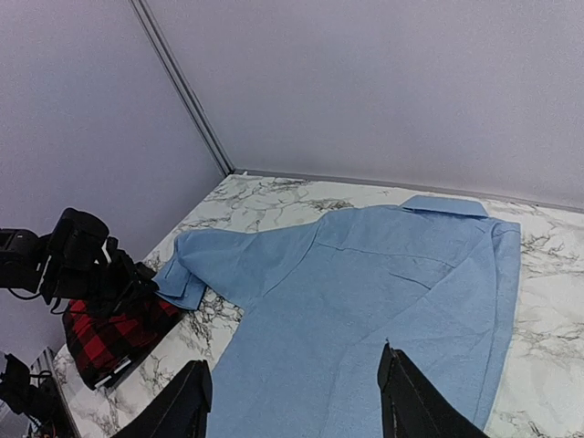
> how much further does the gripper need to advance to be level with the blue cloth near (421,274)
~264 millimetres
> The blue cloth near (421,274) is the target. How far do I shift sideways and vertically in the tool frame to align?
right by 188 millimetres / down by 159 millimetres
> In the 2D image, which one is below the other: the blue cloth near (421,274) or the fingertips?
the fingertips
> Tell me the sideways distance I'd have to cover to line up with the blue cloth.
right by 188 millimetres
